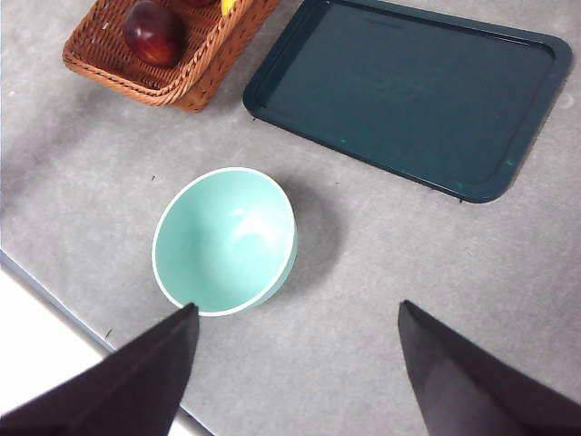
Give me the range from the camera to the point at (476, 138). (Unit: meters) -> 0.337 m
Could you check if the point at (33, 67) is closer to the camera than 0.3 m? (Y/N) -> N
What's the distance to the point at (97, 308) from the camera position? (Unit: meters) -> 0.391 m
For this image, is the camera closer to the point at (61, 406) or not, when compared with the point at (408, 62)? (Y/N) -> Y
